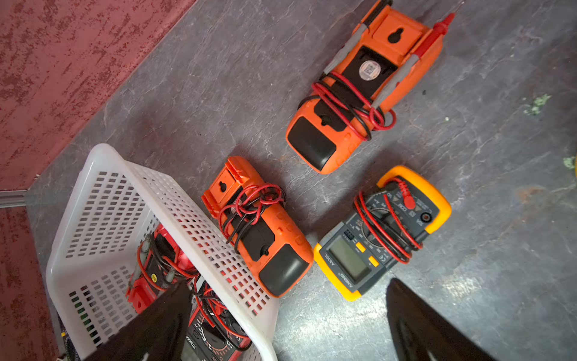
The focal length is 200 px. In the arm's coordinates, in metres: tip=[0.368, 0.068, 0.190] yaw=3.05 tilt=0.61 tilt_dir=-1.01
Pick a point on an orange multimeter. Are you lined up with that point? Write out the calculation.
Orange multimeter: at (273, 247)
Where the gripper would land if it went straight down: (336, 226)
Offset right in the image ≈ -0.066 m
Offset up in the image ≈ -0.023 m
Image right, in the arm's axes = (cos(yaw), sin(yaw)) = (cos(3.05), sin(3.05)) = (-0.996, 0.091)
Image up, in the arm's axes = (-sin(yaw), cos(yaw)) = (-0.091, -0.996)
Move = offset right · image right + offset up · image up = -0.066 · (-0.996, 0.091) + (-0.023) · (-0.091, -0.996) = (0.068, 0.017) m
Target = tip + move = (0.368, 0.068) + (0.068, 0.017) = (0.436, 0.085) m
Distance to move = √(0.068² + 0.017²) = 0.070 m
Lined up (within 0.02 m)? 0.070 ≥ 0.02, so no
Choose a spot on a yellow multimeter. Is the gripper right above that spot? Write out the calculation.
Yellow multimeter: at (375, 239)
Where the gripper would land if it went straight down: (336, 226)
Offset right in the image ≈ 0.041 m
Offset up in the image ≈ -0.007 m
Image right, in the arm's axes = (cos(yaw), sin(yaw)) = (cos(3.05), sin(3.05)) = (-0.996, 0.091)
Image up, in the arm's axes = (-sin(yaw), cos(yaw)) = (-0.091, -0.996)
Move = offset right · image right + offset up · image up = 0.041 · (-0.996, 0.091) + (-0.007) · (-0.091, -0.996) = (-0.040, 0.011) m
Target = tip + move = (0.368, 0.068) + (-0.040, 0.011) = (0.328, 0.079) m
Distance to move = √((-0.040)² + 0.011²) = 0.041 m
Lined up (within 0.02 m)? 0.041 ≥ 0.02, so no
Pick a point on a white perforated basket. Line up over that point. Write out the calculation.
White perforated basket: at (125, 197)
Where the gripper would land if it went straight down: (336, 226)
Offset right in the image ≈ -0.347 m
Offset up in the image ≈ 0.018 m
Image right, in the arm's axes = (cos(yaw), sin(yaw)) = (cos(3.05), sin(3.05)) = (-0.996, 0.091)
Image up, in the arm's axes = (-sin(yaw), cos(yaw)) = (-0.091, -0.996)
Move = offset right · image right + offset up · image up = -0.347 · (-0.996, 0.091) + 0.018 · (-0.091, -0.996) = (0.344, -0.050) m
Target = tip + move = (0.368, 0.068) + (0.344, -0.050) = (0.712, 0.018) m
Distance to move = √(0.344² + (-0.050)²) = 0.348 m
Lined up before the move (within 0.02 m)? 0.348 ≥ 0.02, so no
